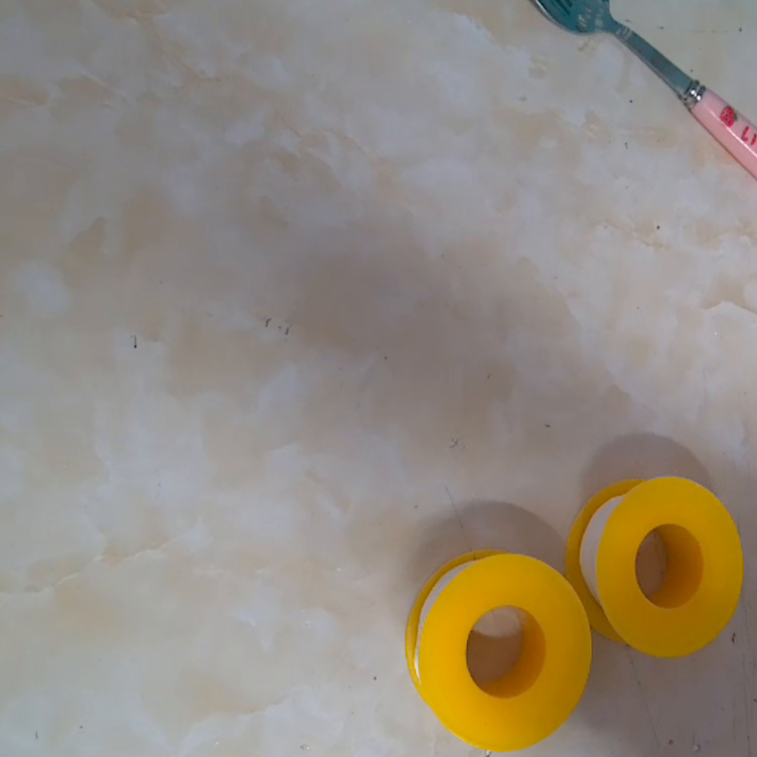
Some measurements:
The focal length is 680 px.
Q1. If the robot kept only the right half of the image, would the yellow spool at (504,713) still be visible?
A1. Yes.

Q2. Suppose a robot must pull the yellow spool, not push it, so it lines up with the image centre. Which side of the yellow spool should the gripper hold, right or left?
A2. Left.

